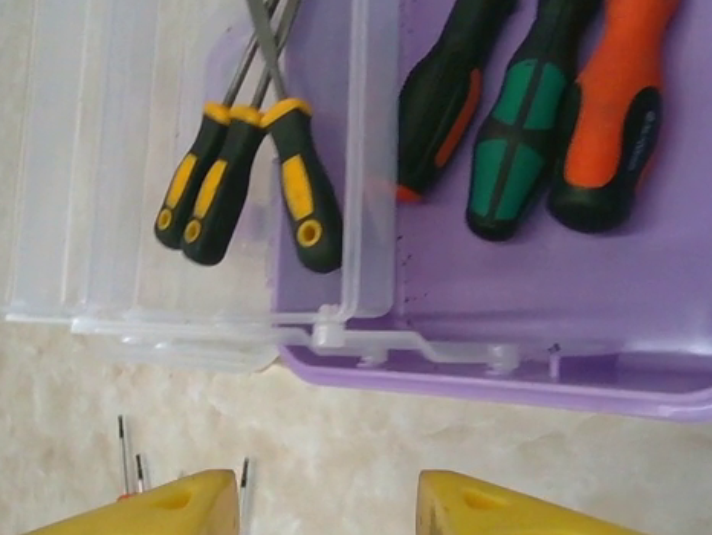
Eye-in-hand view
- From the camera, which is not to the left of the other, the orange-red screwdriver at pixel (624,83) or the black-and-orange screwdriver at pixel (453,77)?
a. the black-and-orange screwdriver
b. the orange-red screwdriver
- b
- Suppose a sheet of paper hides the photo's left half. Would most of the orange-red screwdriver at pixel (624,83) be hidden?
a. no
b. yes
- a
